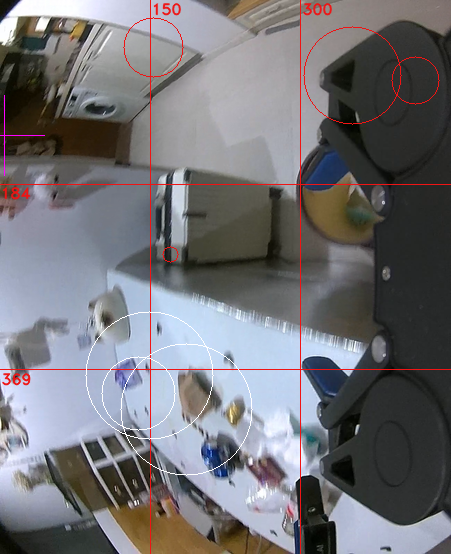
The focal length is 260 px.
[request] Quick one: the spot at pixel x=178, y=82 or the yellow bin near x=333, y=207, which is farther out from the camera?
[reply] The spot at pixel x=178, y=82 is the farther one.
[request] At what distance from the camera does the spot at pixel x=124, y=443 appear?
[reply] Roughly 33.6 inches.
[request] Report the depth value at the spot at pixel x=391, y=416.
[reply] About 1.8 inches.
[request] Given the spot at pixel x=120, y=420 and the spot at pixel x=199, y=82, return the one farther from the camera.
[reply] Looks like the spot at pixel x=199, y=82.
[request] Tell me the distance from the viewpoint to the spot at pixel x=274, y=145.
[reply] About 46.8 inches.
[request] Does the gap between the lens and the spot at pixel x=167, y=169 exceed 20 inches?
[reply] yes
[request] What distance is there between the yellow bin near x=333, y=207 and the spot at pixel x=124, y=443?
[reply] Around 47.7 inches, point to point.
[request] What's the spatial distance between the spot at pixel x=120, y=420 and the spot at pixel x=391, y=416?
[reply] 50.6 inches or so.
